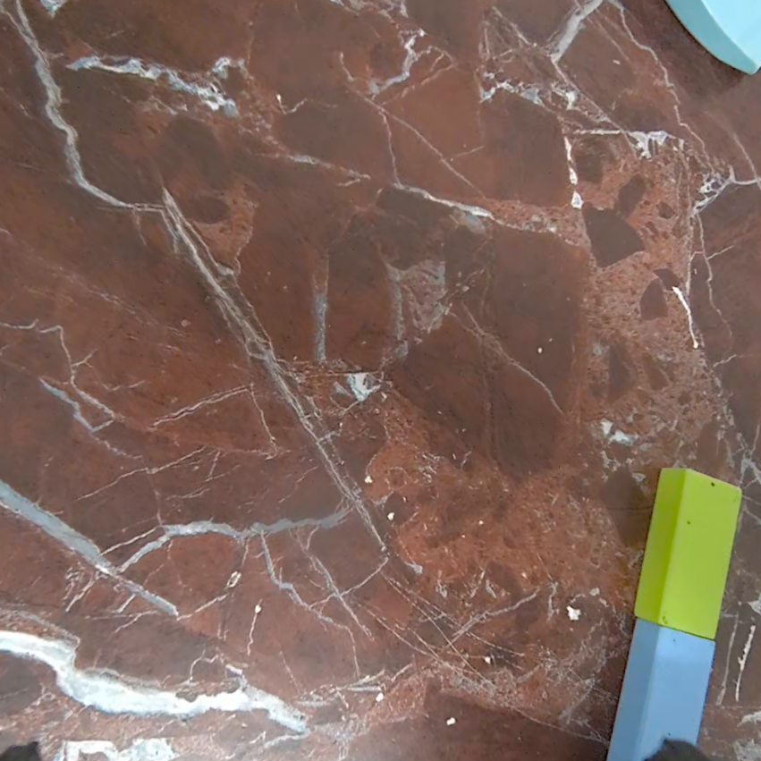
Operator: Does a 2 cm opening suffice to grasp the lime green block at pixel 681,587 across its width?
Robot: nope
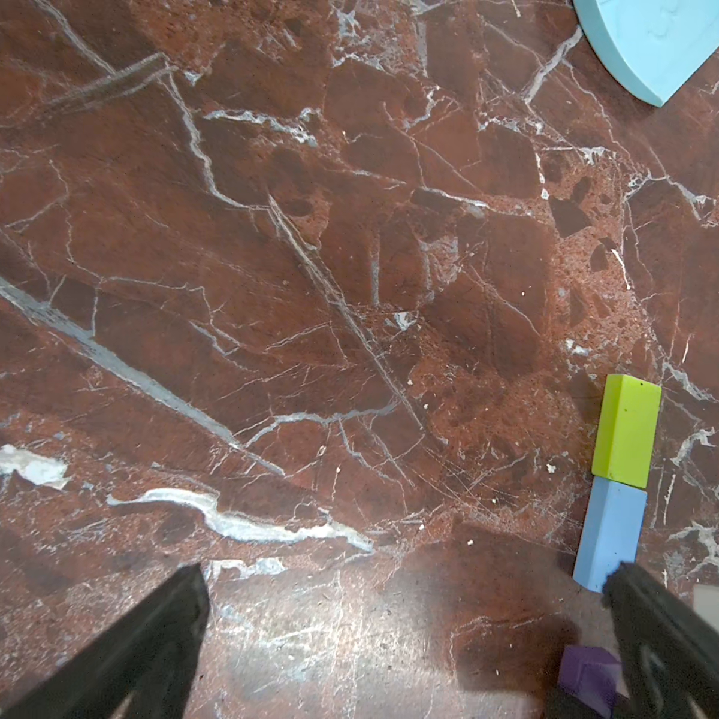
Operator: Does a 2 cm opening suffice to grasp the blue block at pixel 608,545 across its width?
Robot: nope
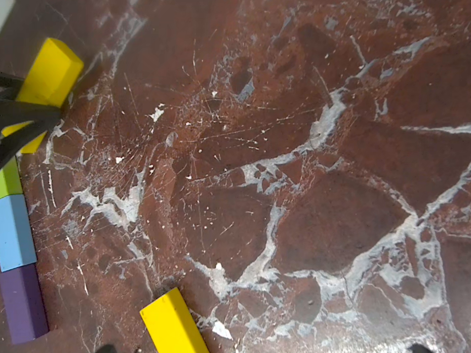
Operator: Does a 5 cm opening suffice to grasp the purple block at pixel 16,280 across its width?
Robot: yep
